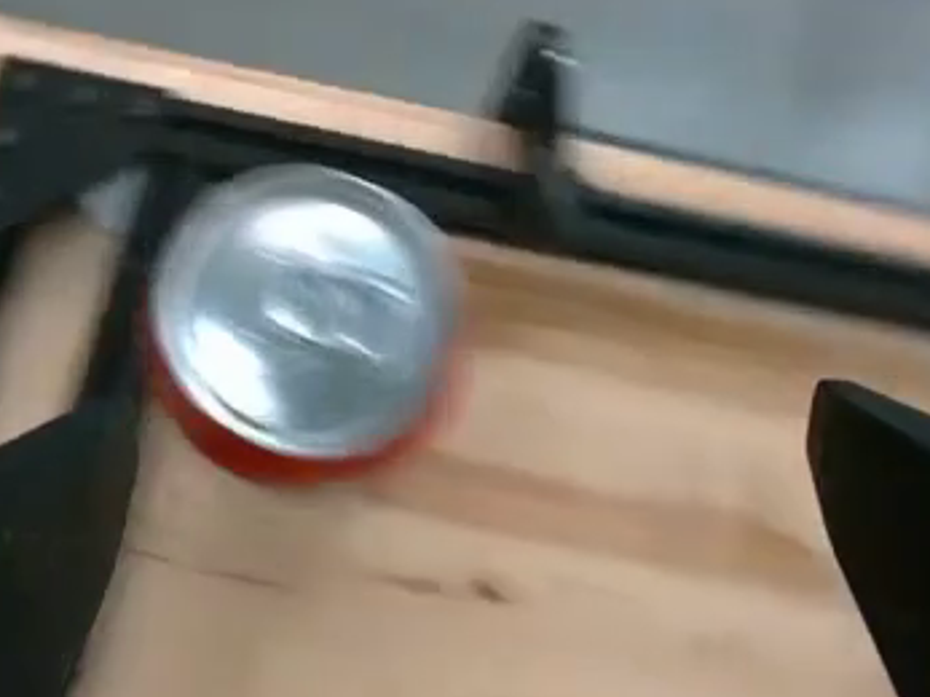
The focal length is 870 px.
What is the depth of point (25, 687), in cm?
7.9
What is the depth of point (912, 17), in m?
1.402
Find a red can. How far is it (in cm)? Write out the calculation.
Pixel: (304, 320)
Edge pixels: (144, 317), (458, 331)
Apparent size = √((458 − 144)² + (331 − 317)²) = 314 px
Physical size ≈ 6.1 cm
Depth = focal length × physical size ÷ apparent size = 870 × 6.1 ÷ 314 = 16.9 cm
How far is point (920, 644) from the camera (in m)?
0.085
